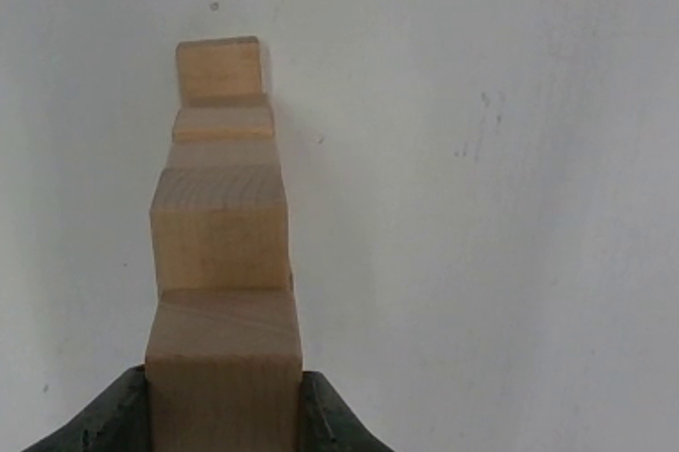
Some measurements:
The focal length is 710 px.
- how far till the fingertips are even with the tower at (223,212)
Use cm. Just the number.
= 2.8
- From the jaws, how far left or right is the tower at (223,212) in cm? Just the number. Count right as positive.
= -0.1
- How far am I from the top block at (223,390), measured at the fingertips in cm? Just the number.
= 1.4
